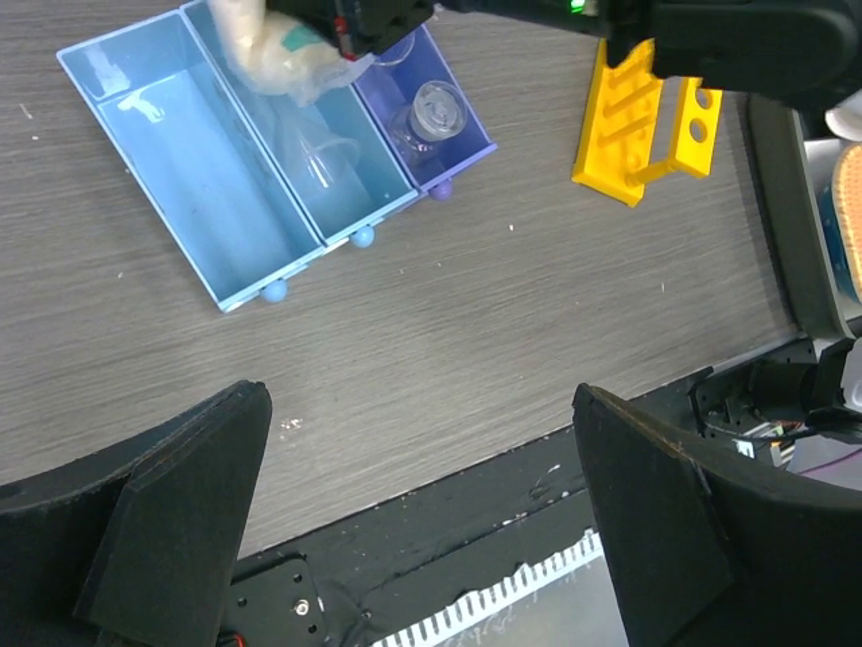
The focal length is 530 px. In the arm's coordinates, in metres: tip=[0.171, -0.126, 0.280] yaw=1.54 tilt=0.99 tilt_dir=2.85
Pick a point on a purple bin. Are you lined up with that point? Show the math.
Purple bin: pixel (387, 88)
Going straight down, the gripper lands at: (291, 372)
Error right in the picture ≈ 0.070 m
Error up in the picture ≈ 0.229 m
Picture right, in the arm's axes = (cos(yaw), sin(yaw)) = (cos(1.54), sin(1.54)) = (0.031, 1.000)
Picture up, in the arm's axes = (-sin(yaw), cos(yaw)) = (-1.000, 0.031)
Move = error right × picture right + error up × picture up = 0.070 × (0.031, 1.000) + 0.229 × (-1.000, 0.031) = (-0.227, 0.077) m
Goal = tip + move = (0.171, -0.126) + (-0.227, 0.077) = (-0.056, -0.049) m
Length of the move = √((-0.227)² + 0.077²) = 0.240 m
Lined up (within 0.02 m)? 0.240 ≥ 0.02, so no
